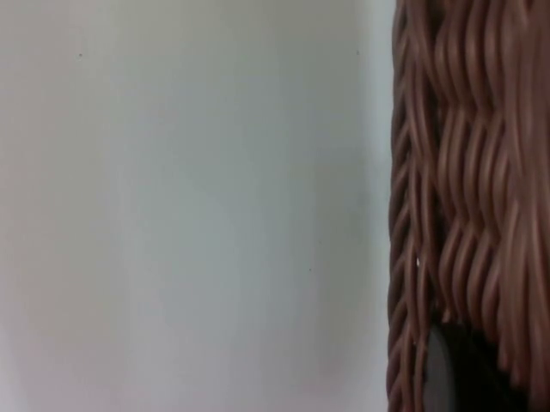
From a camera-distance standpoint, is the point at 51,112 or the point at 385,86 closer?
the point at 51,112

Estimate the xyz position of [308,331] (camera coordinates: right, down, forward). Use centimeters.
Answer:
(1.8, 7.0, 31.6)

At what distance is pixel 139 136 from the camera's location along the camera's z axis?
0.821 feet

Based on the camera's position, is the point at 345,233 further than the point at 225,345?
Yes

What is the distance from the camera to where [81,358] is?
9.82 inches

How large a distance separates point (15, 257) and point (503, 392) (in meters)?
0.200

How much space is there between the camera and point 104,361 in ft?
0.837

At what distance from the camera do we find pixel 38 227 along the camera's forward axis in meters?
0.232

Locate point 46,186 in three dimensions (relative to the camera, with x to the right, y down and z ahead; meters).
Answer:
(-0.101, -0.013, 0.232)

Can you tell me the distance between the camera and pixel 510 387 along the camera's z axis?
112mm

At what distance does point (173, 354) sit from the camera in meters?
0.273

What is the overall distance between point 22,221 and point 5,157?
28 millimetres

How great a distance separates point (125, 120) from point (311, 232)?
12.3 cm

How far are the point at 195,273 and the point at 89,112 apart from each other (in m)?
0.094

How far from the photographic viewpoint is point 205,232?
10.79 inches

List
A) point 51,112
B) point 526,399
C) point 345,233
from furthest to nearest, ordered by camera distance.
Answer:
1. point 345,233
2. point 51,112
3. point 526,399

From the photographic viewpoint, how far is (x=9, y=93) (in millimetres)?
220
